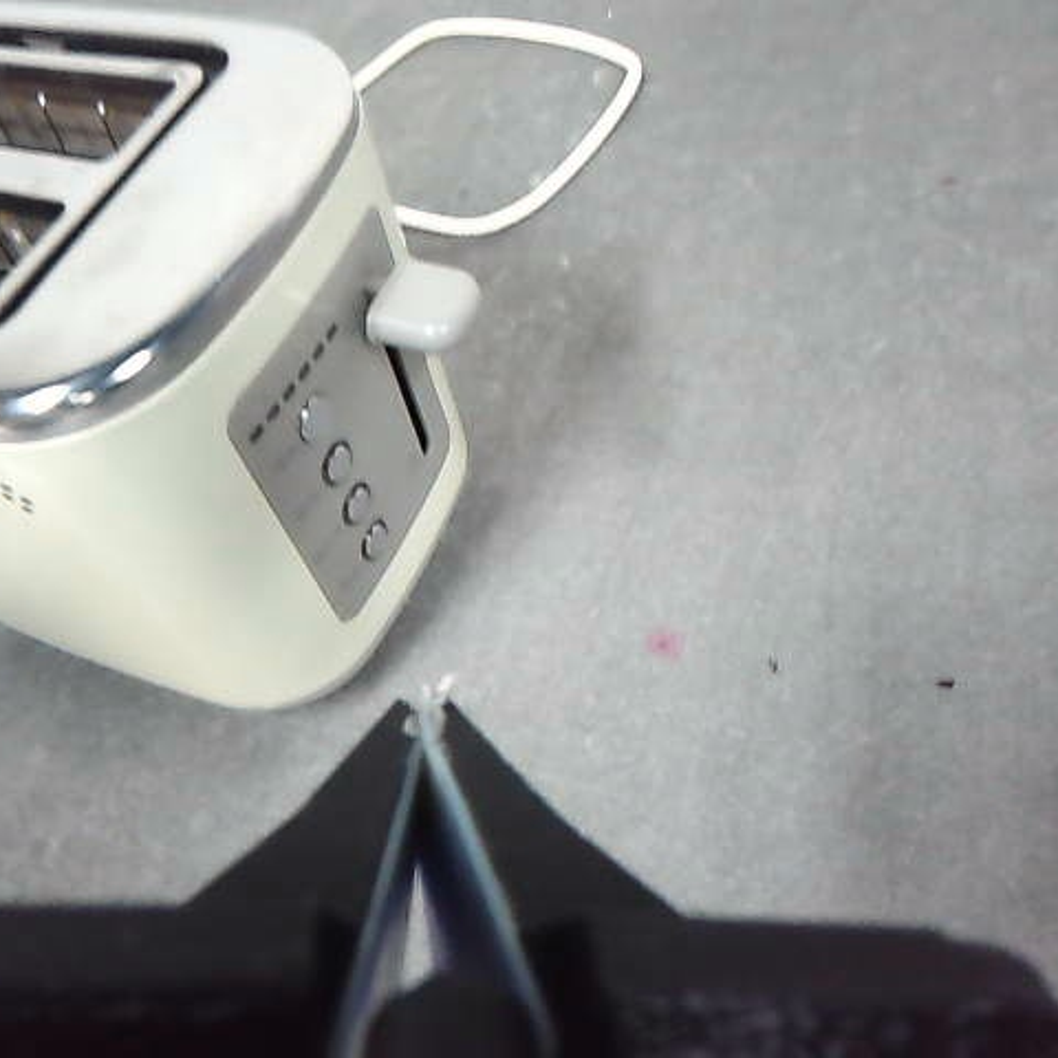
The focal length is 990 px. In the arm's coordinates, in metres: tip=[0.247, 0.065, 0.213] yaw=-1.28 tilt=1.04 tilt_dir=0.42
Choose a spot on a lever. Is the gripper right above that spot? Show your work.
Lever: pixel (419, 305)
Where the gripper would land: (578, 1032)
Offset right in the picture ≈ -0.020 m
Offset up in the picture ≈ 0.159 m
Picture right, in the arm's axes = (cos(yaw), sin(yaw)) = (cos(-1.28), sin(-1.28)) = (0.287, -0.958)
Picture up, in the arm's axes = (-sin(yaw), cos(yaw)) = (0.958, 0.287)
Move = offset right × picture right + offset up × picture up = -0.020 × (0.287, -0.958) + 0.159 × (0.958, 0.287) = (0.147, 0.065) m
New position = tip + move = (0.247, 0.065) + (0.147, 0.065) = (0.394, 0.130) m
Length of the move = √(0.147² + 0.065²) = 0.161 m
Lined up (within 0.02 m)? 0.161 ≥ 0.02, so no
